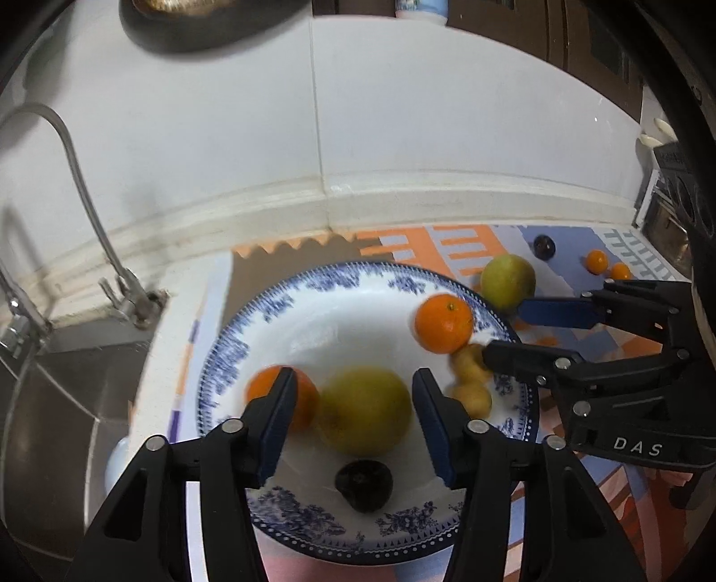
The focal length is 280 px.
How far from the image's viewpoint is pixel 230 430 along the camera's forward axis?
0.237ft

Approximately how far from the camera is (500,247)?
10.88 inches

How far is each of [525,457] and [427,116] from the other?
311 millimetres

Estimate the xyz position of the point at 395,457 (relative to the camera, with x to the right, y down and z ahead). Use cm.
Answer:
(2.2, 8.3, 13.2)

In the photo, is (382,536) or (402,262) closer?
(382,536)

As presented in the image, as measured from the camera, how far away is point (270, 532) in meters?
0.094

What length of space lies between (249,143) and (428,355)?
260 mm

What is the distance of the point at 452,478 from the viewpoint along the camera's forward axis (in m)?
0.063

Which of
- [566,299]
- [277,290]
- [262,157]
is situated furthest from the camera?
[262,157]

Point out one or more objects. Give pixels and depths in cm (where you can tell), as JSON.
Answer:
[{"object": "blue-and-white plate", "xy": [313, 286], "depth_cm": 22.4}, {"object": "yellow-green pear", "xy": [365, 410], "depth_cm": 11.2}, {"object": "dark plum", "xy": [365, 484], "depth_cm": 10.7}, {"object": "black appliance", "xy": [671, 214]}]

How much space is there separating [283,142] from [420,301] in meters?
0.208

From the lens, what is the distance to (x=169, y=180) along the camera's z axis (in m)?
0.234

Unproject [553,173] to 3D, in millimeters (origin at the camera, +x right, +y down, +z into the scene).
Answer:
(305, -200, 306)

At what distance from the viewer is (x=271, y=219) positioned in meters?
0.285

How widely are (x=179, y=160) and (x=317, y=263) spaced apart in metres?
0.196

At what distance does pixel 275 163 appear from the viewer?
25.6cm

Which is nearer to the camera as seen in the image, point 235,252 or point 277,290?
point 277,290

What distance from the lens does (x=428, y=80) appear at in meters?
0.211
